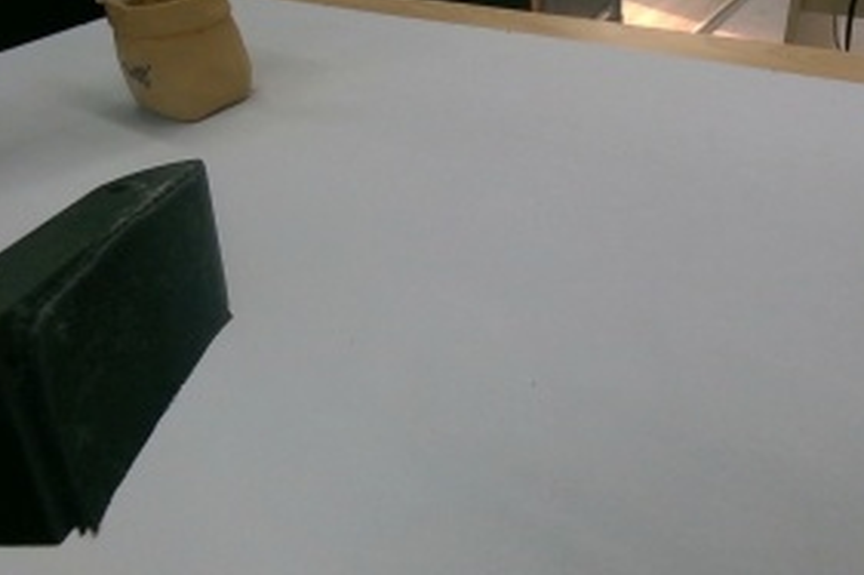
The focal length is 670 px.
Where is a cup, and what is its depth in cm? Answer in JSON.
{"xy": [182, 59], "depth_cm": 40.6}
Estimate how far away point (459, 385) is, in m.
0.230
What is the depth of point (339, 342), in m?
0.253
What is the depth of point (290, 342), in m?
0.255
